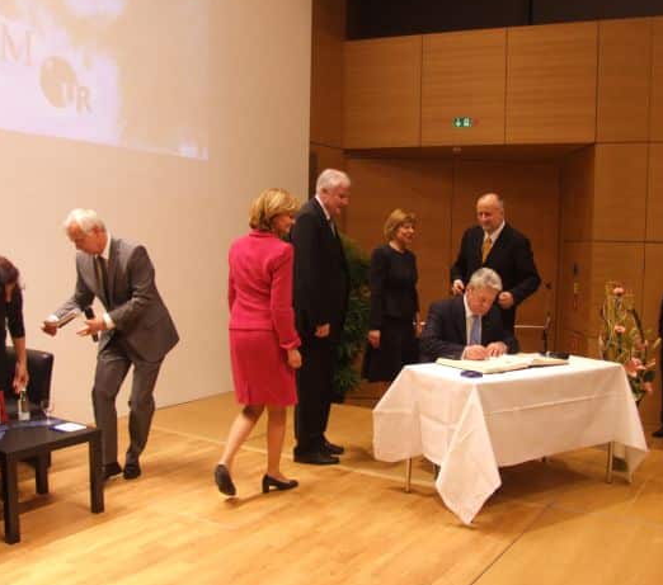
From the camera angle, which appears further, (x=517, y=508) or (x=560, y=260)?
(x=560, y=260)

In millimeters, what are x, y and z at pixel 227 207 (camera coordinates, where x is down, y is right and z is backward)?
(-693, -844, -6425)

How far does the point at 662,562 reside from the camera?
3.16 m

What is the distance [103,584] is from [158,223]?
131 inches

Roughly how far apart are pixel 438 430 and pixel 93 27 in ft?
11.3

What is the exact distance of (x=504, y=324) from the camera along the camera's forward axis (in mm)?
4657

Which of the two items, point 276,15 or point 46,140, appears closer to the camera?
point 46,140

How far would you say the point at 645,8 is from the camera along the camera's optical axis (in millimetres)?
7245

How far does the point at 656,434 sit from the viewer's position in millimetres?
6345

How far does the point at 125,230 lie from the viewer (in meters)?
5.45

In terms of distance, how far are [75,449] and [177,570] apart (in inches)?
72.7

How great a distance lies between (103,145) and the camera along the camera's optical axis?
5.22 m

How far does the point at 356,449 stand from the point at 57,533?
193 cm

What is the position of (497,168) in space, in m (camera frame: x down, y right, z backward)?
(-1.27, 1.69, -8.10)

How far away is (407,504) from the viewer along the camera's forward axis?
12.3ft

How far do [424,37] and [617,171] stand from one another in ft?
7.08

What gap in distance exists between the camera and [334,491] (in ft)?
12.8

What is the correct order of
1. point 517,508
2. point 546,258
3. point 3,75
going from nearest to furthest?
1. point 517,508
2. point 3,75
3. point 546,258

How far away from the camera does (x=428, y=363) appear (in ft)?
13.3

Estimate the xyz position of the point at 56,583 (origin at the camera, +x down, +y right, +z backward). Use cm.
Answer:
(104, -98, -280)

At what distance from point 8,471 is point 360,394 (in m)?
4.81

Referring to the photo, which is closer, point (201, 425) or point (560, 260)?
point (201, 425)

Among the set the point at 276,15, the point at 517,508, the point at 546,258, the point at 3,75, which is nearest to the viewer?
the point at 517,508
